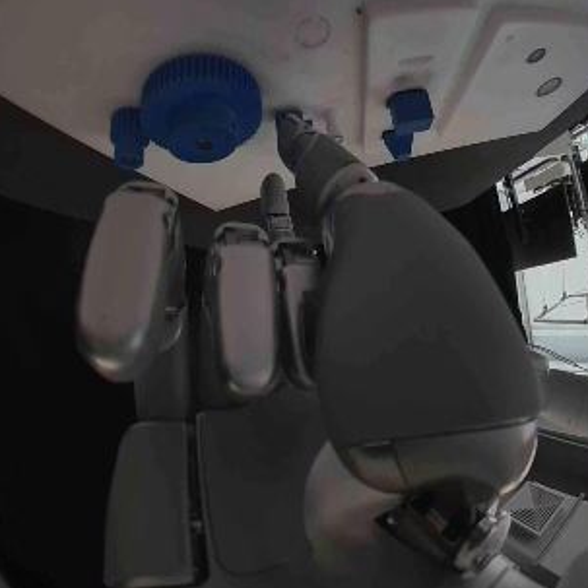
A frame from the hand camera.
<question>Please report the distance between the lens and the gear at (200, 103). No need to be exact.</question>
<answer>Somewhere near 95 millimetres.</answer>
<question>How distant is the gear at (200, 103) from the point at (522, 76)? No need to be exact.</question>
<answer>About 189 millimetres.</answer>
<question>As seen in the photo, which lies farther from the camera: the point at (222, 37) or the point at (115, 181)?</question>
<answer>The point at (115, 181), by depth.</answer>
